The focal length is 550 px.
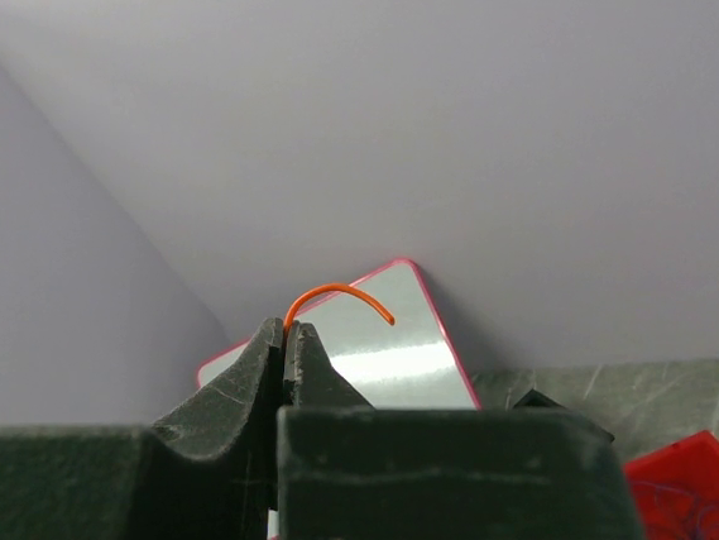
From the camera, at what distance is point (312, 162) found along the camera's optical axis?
2.455ft

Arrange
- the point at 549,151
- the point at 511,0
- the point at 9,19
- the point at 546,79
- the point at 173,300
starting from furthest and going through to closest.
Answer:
1. the point at 173,300
2. the point at 9,19
3. the point at 549,151
4. the point at 546,79
5. the point at 511,0

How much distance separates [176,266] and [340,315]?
370 millimetres

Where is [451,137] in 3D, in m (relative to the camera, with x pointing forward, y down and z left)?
(0.659, -0.157, -0.107)

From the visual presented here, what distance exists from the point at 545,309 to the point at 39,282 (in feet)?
2.43

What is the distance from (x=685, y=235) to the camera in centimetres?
64.4

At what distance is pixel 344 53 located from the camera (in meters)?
0.63

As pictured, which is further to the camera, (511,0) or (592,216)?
(592,216)

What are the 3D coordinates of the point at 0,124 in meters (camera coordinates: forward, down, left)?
(0.783, -0.221, 0.546)

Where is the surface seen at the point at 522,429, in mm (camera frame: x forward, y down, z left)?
(34, 10, -10)

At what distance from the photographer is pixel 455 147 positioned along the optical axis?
0.67m

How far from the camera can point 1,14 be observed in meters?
0.75

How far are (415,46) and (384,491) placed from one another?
0.63 metres

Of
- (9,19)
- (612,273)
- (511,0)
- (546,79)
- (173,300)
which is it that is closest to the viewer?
(511,0)

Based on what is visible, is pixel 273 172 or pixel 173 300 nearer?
pixel 273 172

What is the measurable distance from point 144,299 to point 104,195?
193mm

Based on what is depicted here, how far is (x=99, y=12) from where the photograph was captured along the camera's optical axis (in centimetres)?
69.6

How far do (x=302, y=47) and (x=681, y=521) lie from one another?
26.04 inches

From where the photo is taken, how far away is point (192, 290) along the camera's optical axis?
103.8cm

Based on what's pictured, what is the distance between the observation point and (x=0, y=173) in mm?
771

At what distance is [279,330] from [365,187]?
62.8 cm

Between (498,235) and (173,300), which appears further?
(173,300)

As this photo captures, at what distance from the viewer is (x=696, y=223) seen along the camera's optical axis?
0.63 metres
